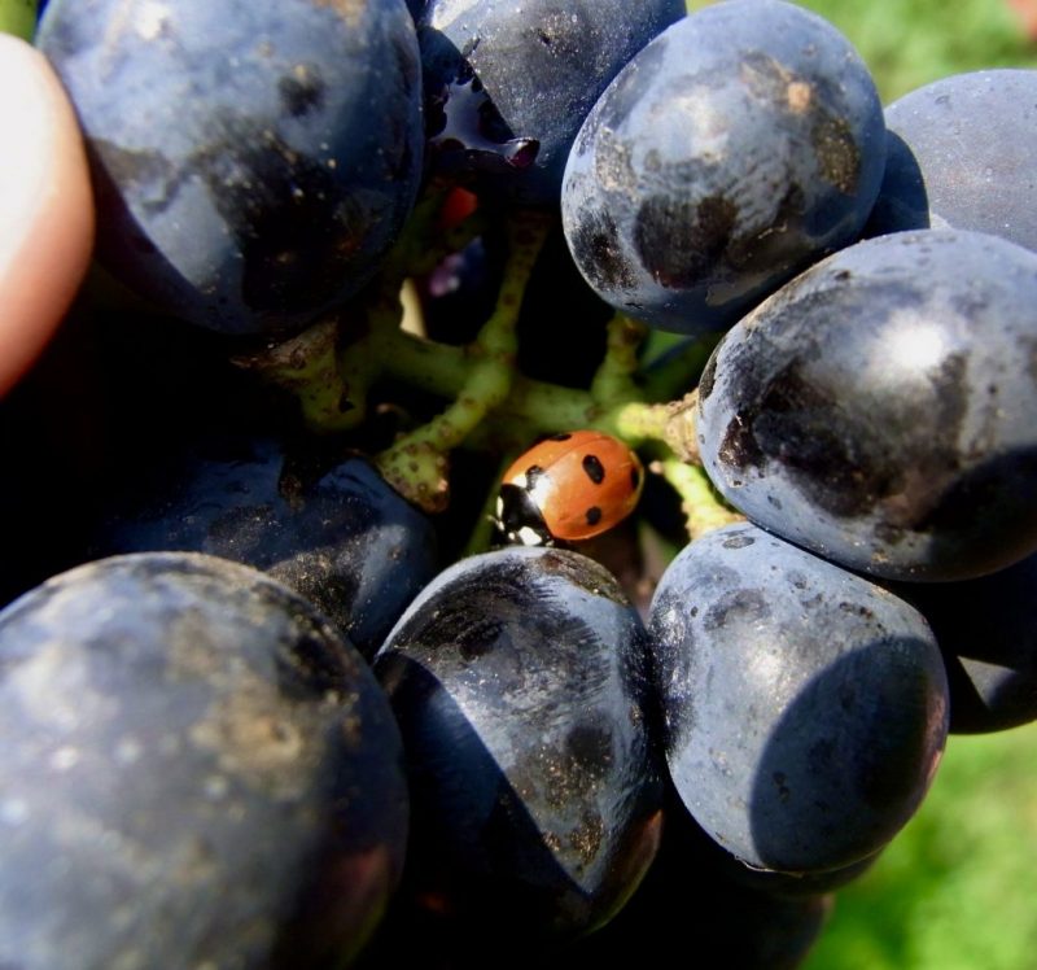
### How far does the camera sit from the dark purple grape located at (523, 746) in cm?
approximately 6.8 centimetres

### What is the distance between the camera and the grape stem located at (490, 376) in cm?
approximately 8.1 centimetres

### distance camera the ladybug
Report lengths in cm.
approximately 7.9 centimetres

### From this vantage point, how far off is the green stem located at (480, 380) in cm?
approximately 8.1 centimetres

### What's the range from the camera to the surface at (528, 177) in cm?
approximately 7.6 centimetres

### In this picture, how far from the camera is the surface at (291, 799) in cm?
approximately 5.9 centimetres

